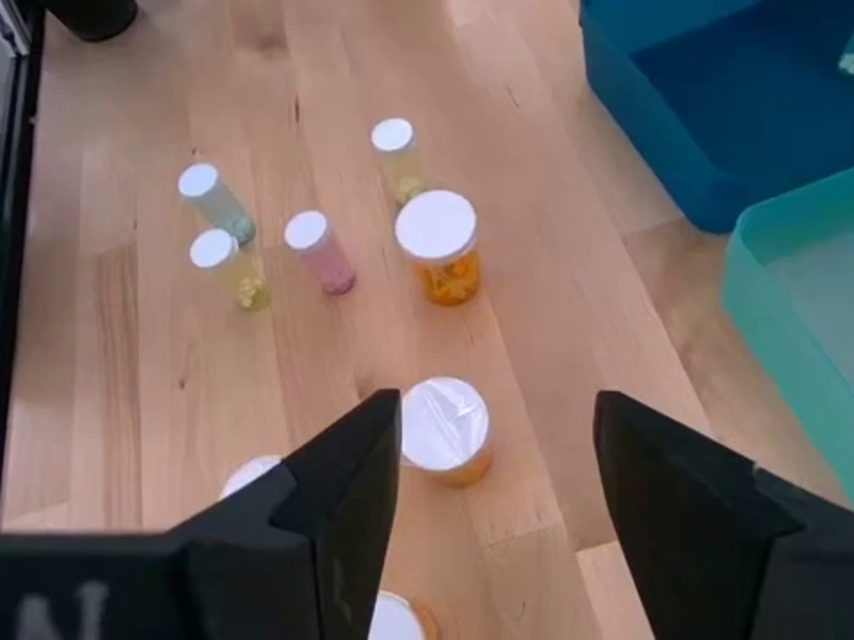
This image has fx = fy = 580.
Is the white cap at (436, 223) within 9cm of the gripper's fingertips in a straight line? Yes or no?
No.
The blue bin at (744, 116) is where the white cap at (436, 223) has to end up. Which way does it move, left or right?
Right.
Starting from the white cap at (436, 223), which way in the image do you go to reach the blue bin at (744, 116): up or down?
Up.
